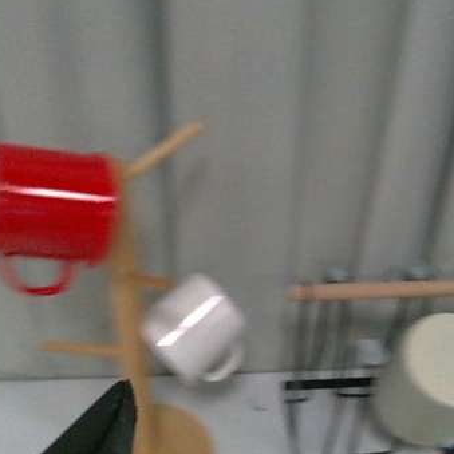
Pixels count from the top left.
Input: how far up or down should you move the gripper, in its own frame, to line up on the wooden mug tree in inches? Roughly is fine.
Output: Down by 12 inches.
Input: How far past the fingertips, in the pointing direction, is the wooden mug tree in inches? Roughly is fine.
Output: 10 inches.
Input: How distant is the cup near column 192, row 328 from the gripper fingertips in inches? Roughly is fine.
Output: 12 inches.
Input: Left of the end effector or right of it, where's the wooden mug tree?
Output: Left.
